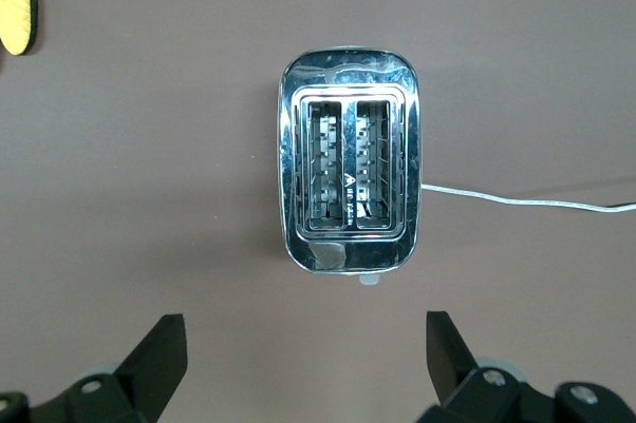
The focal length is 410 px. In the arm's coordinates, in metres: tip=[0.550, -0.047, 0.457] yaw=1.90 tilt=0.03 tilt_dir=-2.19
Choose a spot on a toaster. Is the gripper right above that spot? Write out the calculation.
Toaster: pixel (349, 175)
Going straight down, the gripper lands at: (325, 198)
Error right in the picture ≈ 0.026 m
Error up in the picture ≈ 0.029 m
Picture right, in the arm's axes = (cos(yaw), sin(yaw)) = (cos(1.90), sin(1.90)) = (-0.323, 0.946)
Picture up, in the arm's axes = (-sin(yaw), cos(yaw)) = (-0.946, -0.323)
Move = error right * picture right + error up * picture up = 0.026 * (-0.323, 0.946) + 0.029 * (-0.946, -0.323) = (-0.036, 0.015) m
New position = tip + move = (0.550, -0.047) + (-0.036, 0.015) = (0.514, -0.032) m
Distance to move = sqrt((-0.036)^2 + 0.015^2) = 0.039 m
Lined up (within 0.02 m)? 0.039 >= 0.02, so no
